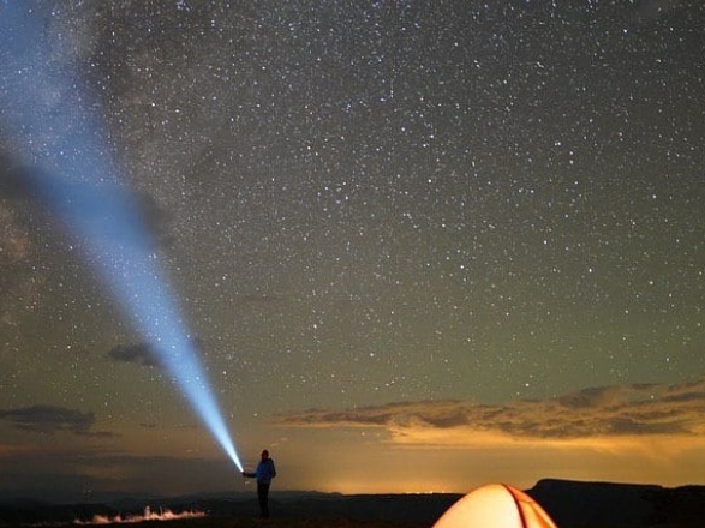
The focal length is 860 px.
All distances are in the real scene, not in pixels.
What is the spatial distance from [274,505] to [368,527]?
34333 millimetres

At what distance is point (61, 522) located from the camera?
24.0 meters

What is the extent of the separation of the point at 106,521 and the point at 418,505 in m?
39.0

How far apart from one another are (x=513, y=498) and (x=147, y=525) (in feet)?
34.4

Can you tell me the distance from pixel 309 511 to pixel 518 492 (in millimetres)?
34993

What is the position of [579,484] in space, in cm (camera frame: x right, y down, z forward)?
(1576, 1530, 5948)

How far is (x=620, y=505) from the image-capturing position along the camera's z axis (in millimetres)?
48291

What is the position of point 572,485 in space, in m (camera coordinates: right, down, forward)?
(15.39, 15.52, 59.98)

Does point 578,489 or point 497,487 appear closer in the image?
point 497,487

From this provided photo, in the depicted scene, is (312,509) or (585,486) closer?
(312,509)

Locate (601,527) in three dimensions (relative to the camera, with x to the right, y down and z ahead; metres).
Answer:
(6.42, 6.81, 22.13)

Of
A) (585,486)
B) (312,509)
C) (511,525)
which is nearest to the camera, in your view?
(511,525)

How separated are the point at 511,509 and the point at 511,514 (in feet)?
0.28

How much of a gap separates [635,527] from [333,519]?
8.72 meters

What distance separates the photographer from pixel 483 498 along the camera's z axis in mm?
13650

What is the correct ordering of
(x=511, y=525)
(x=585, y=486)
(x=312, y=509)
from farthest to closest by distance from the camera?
(x=585, y=486), (x=312, y=509), (x=511, y=525)

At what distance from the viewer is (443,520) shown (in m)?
14.1

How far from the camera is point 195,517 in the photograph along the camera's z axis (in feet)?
72.3

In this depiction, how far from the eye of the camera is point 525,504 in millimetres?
13369

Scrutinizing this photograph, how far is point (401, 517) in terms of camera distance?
56.3 meters

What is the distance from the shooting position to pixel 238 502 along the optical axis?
160 feet

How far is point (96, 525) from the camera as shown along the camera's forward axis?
2120 centimetres
